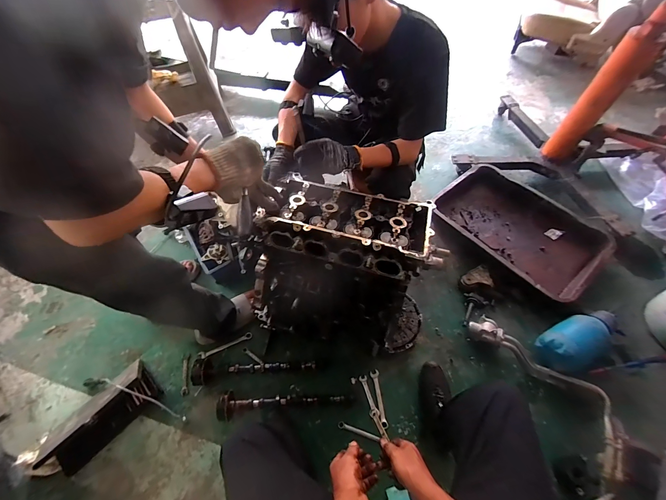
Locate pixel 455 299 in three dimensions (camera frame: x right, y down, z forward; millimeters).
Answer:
(478, 194, 1159)

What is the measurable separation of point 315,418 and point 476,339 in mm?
627

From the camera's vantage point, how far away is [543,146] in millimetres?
1459

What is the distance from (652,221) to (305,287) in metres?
1.54

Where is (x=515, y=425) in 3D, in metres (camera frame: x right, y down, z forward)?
(0.339, 0.326, 0.551)

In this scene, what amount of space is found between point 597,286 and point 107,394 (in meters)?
1.77

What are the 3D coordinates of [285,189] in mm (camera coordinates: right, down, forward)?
(-124, -156, 764)

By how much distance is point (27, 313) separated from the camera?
1156 mm

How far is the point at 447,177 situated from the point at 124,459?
67.72 inches

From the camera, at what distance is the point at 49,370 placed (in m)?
1.06

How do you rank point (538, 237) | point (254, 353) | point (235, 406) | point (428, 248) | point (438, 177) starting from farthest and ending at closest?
point (438, 177), point (538, 237), point (254, 353), point (235, 406), point (428, 248)

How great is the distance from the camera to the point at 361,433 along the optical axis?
0.92 m

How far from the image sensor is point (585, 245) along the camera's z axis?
122.0 centimetres

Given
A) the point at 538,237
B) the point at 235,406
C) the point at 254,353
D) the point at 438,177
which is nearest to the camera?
the point at 235,406

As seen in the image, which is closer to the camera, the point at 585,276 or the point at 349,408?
the point at 349,408

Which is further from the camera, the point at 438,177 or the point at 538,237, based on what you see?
the point at 438,177

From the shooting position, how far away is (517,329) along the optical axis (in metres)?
1.13

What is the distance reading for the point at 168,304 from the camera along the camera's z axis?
797 mm

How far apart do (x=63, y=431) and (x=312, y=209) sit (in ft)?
3.42

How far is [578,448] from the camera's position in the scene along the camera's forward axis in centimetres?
91.8

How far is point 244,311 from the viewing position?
1.09 m

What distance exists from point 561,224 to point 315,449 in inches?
51.27

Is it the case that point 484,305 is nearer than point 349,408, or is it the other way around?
point 349,408
